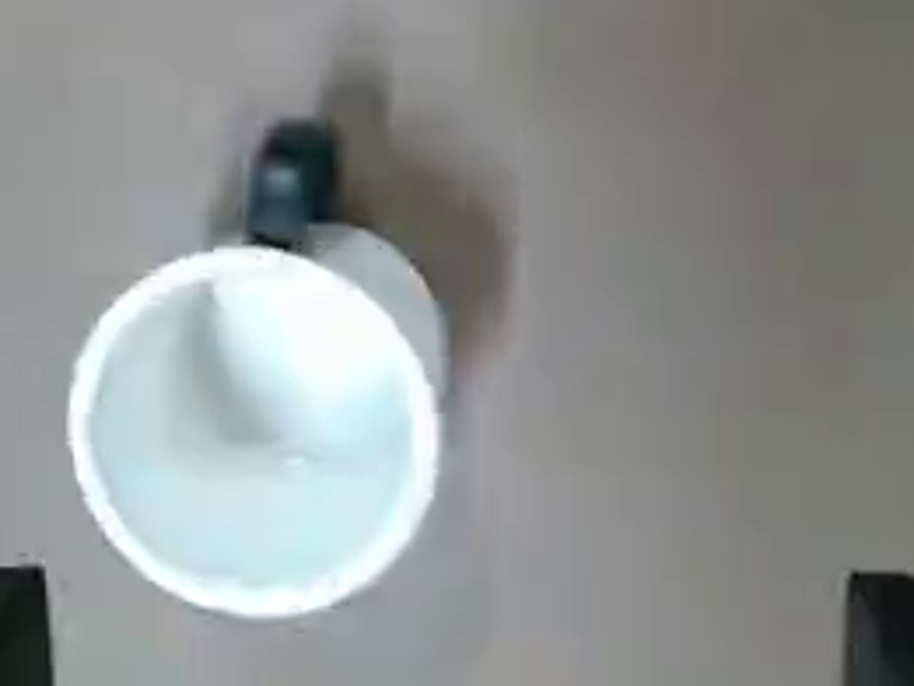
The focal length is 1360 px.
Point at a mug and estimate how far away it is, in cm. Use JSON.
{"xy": [253, 435], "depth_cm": 43.4}
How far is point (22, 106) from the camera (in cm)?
42.3
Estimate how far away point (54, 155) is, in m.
0.42
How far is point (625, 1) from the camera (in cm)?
41.5
